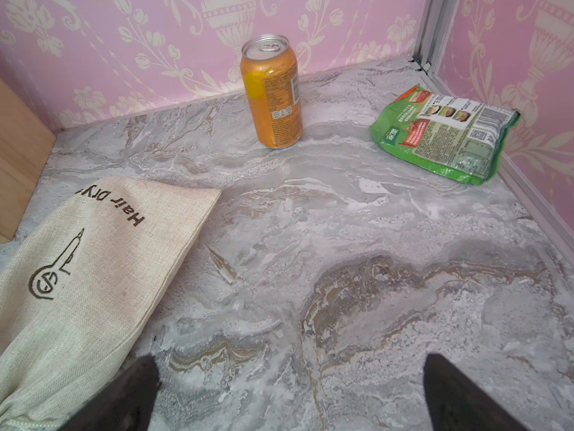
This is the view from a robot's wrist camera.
* **the spot at pixel (108, 360)-the spot at pixel (126, 88) closer to camera:** The spot at pixel (108, 360).
* **distance from camera to the spot at pixel (106, 333):** 20.2 cm.
* **the spot at pixel (106, 128) z distance from camera:** 46.4 cm.
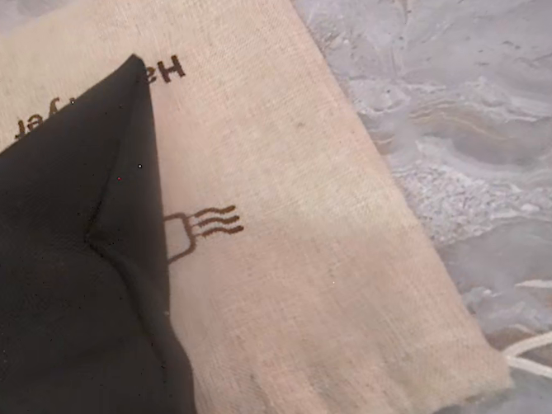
* **the spot at pixel (115, 12)-the spot at pixel (526, 284) closer to camera:** The spot at pixel (526, 284).
* **distance from camera to the spot at pixel (62, 64):** 28.7 cm.
* **the spot at pixel (364, 54) z distance from camera:** 29.3 cm.
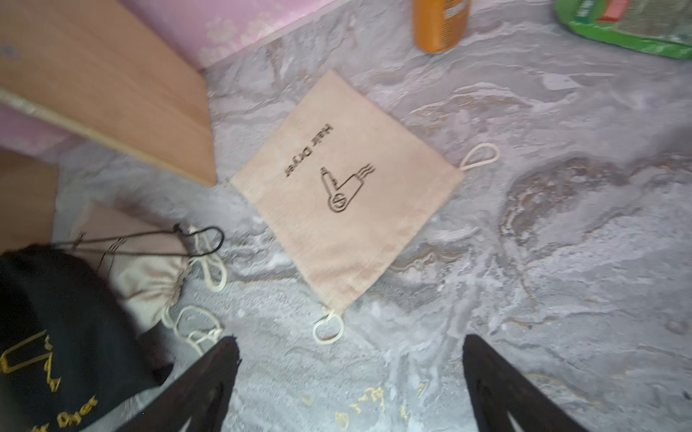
* **the spot at pixel (460, 157)-the spot at pixel (284, 162) closer to camera:** The spot at pixel (460, 157).
* **distance from camera to the spot at pixel (527, 88):** 27.5 cm.
* **the spot at pixel (324, 305) z distance from camera:** 28.6 cm.
